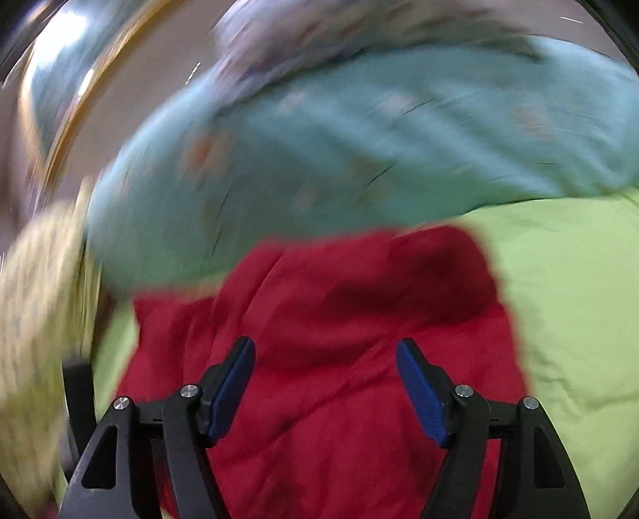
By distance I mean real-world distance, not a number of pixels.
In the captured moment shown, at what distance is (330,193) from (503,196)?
26.8 cm

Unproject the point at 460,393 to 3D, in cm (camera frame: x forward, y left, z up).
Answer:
(6.5, -4.6, -4.4)

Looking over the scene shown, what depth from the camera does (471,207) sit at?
0.32 metres

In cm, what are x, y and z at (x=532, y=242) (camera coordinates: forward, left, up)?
(24.8, -28.3, 2.7)

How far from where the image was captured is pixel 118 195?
403 millimetres

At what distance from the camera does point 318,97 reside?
301 mm

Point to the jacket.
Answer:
(338,321)

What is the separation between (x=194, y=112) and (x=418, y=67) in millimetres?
343

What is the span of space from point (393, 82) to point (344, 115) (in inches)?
3.63

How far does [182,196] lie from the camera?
1.235 ft

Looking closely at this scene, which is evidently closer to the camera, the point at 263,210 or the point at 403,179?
the point at 403,179

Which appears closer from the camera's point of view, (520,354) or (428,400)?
(428,400)

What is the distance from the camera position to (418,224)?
355 mm

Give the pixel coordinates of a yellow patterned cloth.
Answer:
(26, 321)

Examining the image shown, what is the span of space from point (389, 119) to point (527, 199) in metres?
0.25

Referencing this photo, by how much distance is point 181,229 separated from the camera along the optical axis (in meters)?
0.41

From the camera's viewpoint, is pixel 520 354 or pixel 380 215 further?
pixel 380 215

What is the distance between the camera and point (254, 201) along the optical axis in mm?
371

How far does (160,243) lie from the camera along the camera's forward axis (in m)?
0.44
